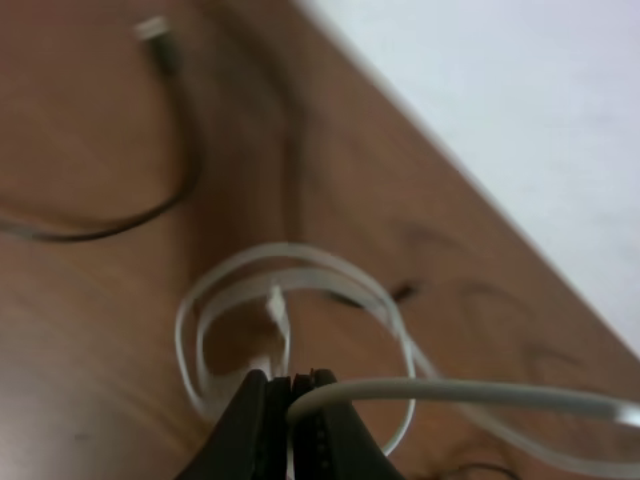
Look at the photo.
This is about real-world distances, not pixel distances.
Operator: Determine the distance from pixel <370, 135> to pixel <163, 132>.
Robot: approx. 18.6cm
Operator: Determine the distance from pixel <264, 60> to pixel <314, 323>.
Robot: approx. 22.1cm
Operator: Determine the distance from pixel <0, 320> to pixel <142, 295>.
Robot: approx. 8.4cm
Operator: How far does the camera sit from pixel <264, 60>?
Robot: approx. 35.7cm
